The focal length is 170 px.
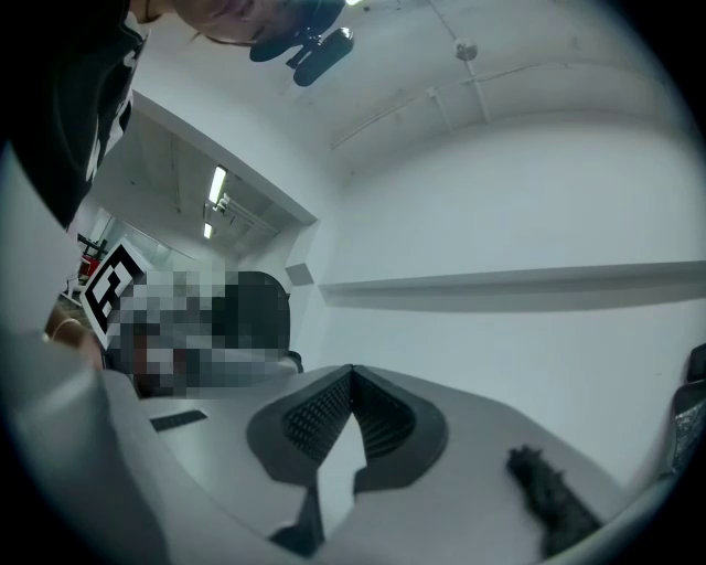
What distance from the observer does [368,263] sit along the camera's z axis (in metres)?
1.18

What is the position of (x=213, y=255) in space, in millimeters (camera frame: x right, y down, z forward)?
(-4729, -864, 4550)

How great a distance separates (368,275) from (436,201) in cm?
70.5

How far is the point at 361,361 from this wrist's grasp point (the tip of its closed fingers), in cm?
107.9

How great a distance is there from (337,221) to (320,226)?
0.765 ft

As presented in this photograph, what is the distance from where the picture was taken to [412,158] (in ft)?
4.59

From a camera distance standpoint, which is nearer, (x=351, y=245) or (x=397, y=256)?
(x=397, y=256)

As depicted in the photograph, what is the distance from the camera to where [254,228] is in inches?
147.12

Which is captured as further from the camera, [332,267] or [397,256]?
[332,267]

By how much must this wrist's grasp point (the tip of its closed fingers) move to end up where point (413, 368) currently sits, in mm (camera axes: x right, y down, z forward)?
(332, 434, 741)

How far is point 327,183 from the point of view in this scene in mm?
1719

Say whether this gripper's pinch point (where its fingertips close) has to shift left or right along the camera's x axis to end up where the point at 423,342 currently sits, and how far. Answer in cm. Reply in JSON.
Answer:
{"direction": "right", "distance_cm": 39.2}

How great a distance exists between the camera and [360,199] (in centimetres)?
163.3

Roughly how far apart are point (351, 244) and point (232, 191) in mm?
3111

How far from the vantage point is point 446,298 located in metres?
0.90

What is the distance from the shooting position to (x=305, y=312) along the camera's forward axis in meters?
1.37

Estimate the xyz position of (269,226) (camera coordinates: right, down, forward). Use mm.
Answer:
(-1800, -1150, 3197)

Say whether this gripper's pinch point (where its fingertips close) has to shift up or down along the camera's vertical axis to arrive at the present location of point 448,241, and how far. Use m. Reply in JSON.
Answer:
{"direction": "up", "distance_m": 0.283}

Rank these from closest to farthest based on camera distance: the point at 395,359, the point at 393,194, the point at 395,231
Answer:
the point at 395,359 → the point at 395,231 → the point at 393,194

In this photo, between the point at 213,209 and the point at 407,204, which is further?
the point at 213,209

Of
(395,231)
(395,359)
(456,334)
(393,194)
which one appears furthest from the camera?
(393,194)

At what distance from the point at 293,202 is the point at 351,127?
118.2cm

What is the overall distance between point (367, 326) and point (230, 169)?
1.81 meters

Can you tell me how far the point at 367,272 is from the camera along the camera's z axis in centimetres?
115.5

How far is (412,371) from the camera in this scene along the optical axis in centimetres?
84.4

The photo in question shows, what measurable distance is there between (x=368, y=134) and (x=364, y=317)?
1.92 m

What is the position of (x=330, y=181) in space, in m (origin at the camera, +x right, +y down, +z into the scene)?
(-0.288, -1.160, 1.757)
